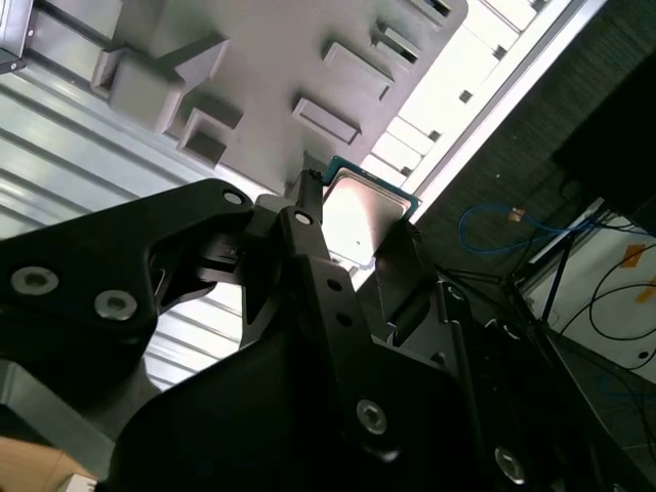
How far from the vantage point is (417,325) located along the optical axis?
0.12m

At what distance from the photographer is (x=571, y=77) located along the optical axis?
111.9 centimetres

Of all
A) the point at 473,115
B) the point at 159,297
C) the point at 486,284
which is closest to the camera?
the point at 159,297

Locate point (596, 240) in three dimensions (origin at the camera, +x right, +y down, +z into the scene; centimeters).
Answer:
(82.1, -1.1, 122.7)

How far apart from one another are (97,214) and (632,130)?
1.33 m

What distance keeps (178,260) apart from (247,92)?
263mm

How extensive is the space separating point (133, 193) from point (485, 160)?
1.13m

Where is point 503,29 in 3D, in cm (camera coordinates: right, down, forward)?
(13.6, -16.5, 30.9)

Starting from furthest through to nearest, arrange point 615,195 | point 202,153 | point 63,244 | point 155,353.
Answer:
point 615,195, point 155,353, point 202,153, point 63,244

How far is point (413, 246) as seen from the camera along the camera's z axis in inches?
5.45

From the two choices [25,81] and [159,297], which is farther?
[25,81]

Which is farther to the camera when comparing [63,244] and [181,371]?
[181,371]

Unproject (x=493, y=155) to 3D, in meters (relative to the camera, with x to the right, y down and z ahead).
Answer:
(0.513, -0.274, 1.246)

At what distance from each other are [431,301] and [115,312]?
0.280 ft

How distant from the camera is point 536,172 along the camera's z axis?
1.27 meters

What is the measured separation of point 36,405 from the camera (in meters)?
0.06

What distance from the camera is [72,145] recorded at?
355 mm

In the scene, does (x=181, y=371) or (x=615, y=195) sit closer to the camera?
(x=181, y=371)

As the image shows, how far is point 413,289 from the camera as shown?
0.13m

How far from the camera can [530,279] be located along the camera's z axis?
1.34m

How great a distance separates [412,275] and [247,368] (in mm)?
75

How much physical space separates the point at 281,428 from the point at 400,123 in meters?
0.32

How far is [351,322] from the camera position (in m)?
0.08
